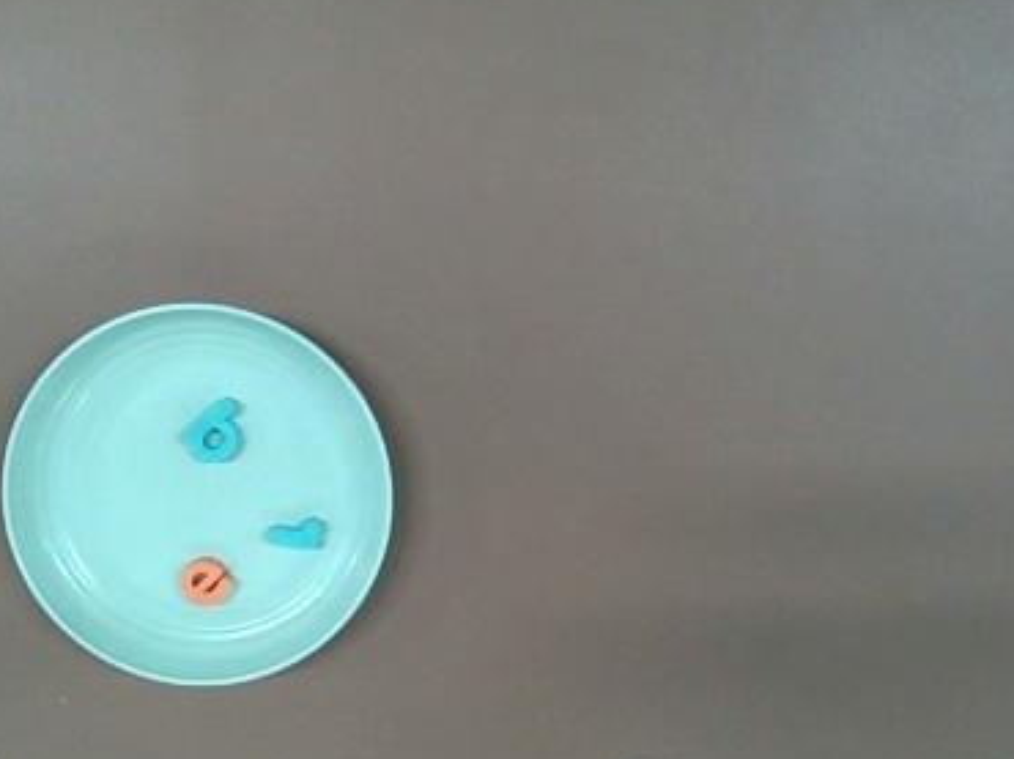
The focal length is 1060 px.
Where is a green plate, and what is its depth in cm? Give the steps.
Location: (119, 497)
Endpoints: (4, 494), (393, 494)
Apparent size = 393 − 4 = 389 px
Real size ≈ 19.9 cm
Depth = focal length × real size ÷ apparent size = 1060 × 19.9 ÷ 389 = 54.2 cm
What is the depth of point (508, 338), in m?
0.55
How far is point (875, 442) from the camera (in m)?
0.55
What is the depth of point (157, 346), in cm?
54.1
